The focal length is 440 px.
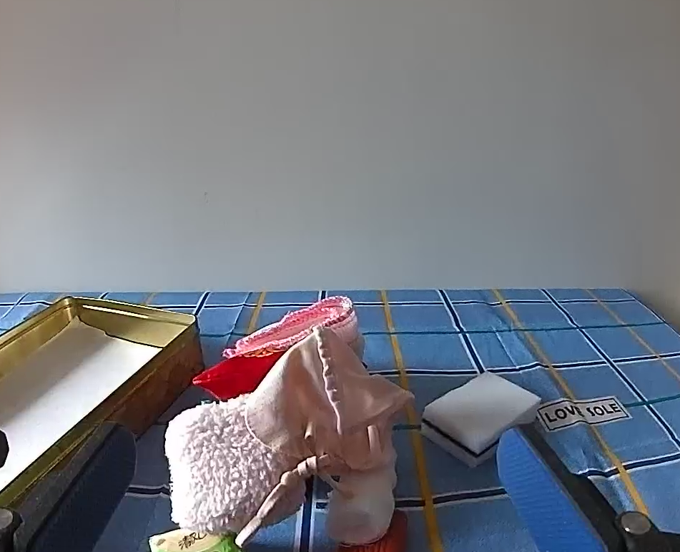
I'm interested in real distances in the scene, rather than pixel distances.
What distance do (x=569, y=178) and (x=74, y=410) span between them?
0.64 m

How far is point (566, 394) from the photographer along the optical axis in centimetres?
35.5

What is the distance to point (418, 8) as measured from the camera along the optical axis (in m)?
0.46

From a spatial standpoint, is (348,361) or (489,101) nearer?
(348,361)

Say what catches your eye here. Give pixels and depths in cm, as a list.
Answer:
- blue checked cloth (633, 380): 36.9 cm
- fluffy pink pouch (232, 465): 19.8 cm
- white sponge (479, 415): 30.1 cm
- open tin (39, 380): 35.6 cm

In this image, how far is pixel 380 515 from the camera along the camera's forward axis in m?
0.21

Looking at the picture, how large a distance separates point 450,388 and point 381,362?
7.5 centimetres

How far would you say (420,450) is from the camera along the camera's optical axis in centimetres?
30.1

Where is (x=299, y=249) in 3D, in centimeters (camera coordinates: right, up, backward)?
(-5.2, 3.5, -56.8)

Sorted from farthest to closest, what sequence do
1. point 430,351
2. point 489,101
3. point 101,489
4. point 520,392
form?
point 489,101 → point 430,351 → point 520,392 → point 101,489

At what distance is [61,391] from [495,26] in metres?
0.64

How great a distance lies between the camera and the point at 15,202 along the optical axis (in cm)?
53.2

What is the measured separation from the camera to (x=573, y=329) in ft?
1.55

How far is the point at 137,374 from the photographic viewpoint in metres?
0.31

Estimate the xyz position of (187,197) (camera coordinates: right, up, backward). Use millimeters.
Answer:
(-197, 104, -542)

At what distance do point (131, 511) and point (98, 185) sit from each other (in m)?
0.45

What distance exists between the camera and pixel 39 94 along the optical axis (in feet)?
1.57

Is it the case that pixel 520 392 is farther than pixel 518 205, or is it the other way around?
pixel 518 205
